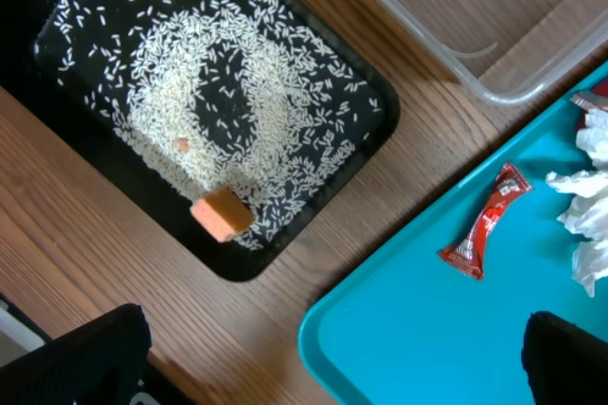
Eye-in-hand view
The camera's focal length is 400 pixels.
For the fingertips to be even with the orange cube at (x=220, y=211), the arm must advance 0.180 m.
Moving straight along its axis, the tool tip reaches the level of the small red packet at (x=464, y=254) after 0.166 m.
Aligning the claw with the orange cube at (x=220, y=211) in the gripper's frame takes 0.084 m to the left and 0.071 m down.
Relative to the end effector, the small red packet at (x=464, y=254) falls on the right.
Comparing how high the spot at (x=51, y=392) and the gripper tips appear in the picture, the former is lower.
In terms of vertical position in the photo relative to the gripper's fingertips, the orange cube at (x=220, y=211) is further up.
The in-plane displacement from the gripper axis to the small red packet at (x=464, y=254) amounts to 0.093 m to the right and 0.099 m down.
